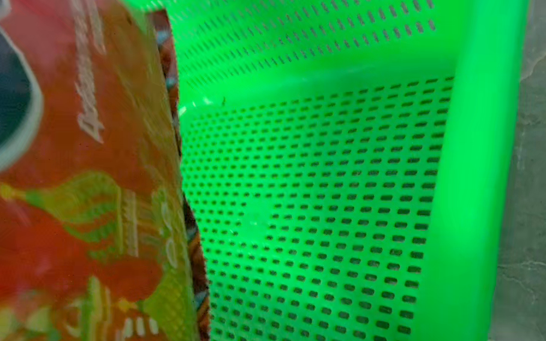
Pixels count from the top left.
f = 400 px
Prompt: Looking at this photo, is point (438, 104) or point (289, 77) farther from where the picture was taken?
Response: Point (289, 77)

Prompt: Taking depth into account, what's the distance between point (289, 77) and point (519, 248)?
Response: 18.9 centimetres

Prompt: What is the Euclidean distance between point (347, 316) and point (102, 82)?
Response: 14.5 centimetres

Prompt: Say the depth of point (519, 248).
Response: 15.6 centimetres

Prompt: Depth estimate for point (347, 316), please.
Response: 20.3 centimetres

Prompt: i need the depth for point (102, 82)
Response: 12.7 centimetres

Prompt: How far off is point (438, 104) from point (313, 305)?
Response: 12.3 centimetres

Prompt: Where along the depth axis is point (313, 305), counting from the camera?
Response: 21.7 centimetres

